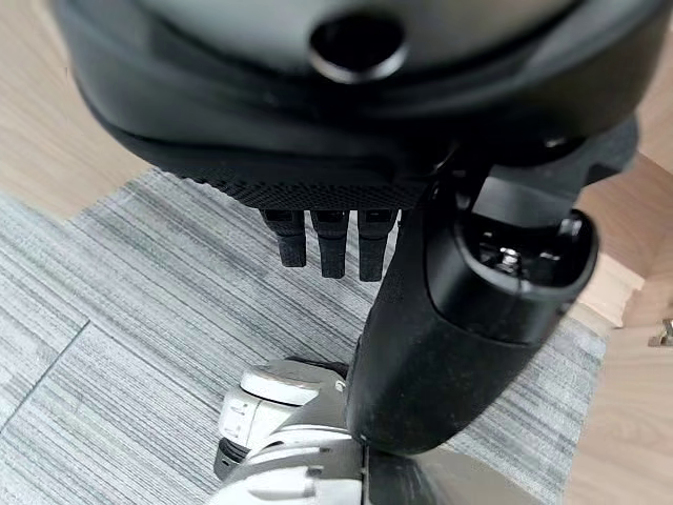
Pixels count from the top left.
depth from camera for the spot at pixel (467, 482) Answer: 9.3 cm
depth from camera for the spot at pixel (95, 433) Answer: 48.5 cm
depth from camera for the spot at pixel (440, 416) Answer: 7.6 cm
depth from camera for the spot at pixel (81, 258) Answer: 53.5 cm
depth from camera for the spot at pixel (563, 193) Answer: 5.0 cm
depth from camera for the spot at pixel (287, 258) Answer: 18.1 cm
